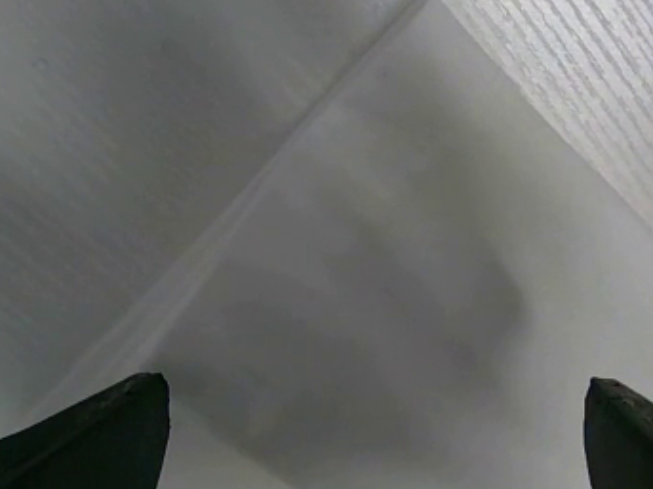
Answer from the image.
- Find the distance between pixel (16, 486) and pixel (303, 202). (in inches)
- About 3.7 inches
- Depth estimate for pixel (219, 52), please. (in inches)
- About 6.3 inches
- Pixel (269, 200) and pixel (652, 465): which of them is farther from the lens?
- Pixel (269, 200)
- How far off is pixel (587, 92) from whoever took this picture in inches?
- About 6.3 inches
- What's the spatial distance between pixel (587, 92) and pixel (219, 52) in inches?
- About 3.1 inches
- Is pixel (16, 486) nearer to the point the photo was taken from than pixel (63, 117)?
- Yes
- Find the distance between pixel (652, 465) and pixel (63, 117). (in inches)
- About 5.3 inches
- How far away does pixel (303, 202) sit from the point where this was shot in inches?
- About 6.8 inches
